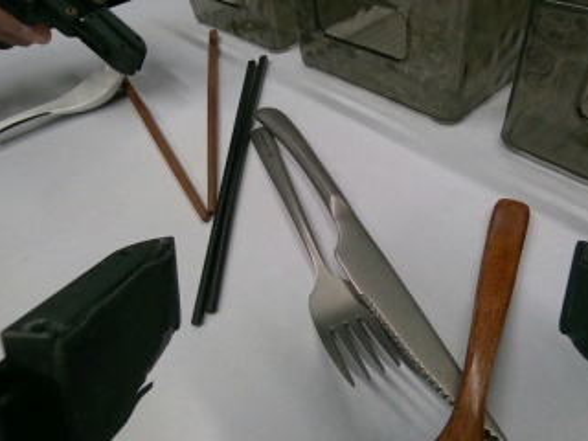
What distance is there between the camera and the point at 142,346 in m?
0.076

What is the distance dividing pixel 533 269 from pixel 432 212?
0.053 meters

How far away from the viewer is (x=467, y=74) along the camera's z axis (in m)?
0.218

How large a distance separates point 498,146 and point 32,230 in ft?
0.910

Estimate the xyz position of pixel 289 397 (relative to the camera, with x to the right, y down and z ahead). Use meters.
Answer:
(-0.001, 0.067, 0.150)

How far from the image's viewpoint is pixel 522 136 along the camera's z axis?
200 mm

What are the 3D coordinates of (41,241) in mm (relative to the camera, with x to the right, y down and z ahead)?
(-146, 12, 243)

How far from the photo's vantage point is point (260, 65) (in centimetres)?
32.8

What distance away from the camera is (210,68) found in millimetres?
349

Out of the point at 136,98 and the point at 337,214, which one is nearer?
the point at 337,214

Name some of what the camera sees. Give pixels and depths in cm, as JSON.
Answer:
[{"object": "wooden-handled utensil", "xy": [493, 304], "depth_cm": 14.9}, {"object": "steel knife", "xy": [399, 322], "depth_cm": 15.5}, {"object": "steel fork", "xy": [326, 296], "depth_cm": 17.3}]

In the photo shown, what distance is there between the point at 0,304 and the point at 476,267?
0.235 metres

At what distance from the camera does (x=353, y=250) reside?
0.184 m

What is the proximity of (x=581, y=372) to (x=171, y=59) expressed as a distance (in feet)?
1.265

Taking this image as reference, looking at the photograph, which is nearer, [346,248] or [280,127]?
[346,248]

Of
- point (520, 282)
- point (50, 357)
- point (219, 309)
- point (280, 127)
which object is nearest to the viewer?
point (50, 357)

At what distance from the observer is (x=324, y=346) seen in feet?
0.526

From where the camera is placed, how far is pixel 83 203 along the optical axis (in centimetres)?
25.9
